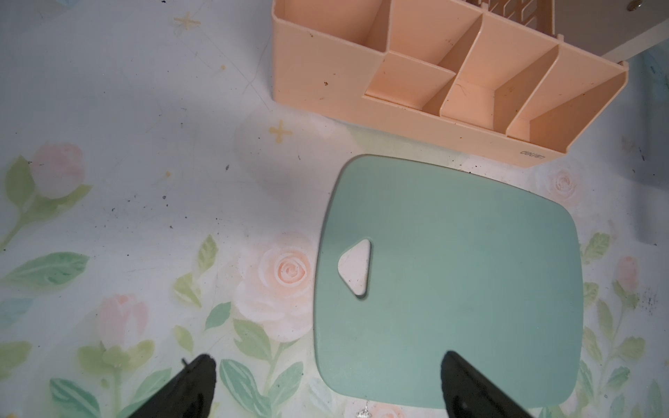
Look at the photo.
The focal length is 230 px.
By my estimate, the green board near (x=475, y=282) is 10.7in from the camera.
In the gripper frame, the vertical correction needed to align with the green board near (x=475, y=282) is 4.0in down.
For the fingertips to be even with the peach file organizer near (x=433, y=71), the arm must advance 7.2in.
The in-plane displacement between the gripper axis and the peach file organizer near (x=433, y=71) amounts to 3.7in to the right and 3.9in up.
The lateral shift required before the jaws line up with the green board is 6.7in to the right.
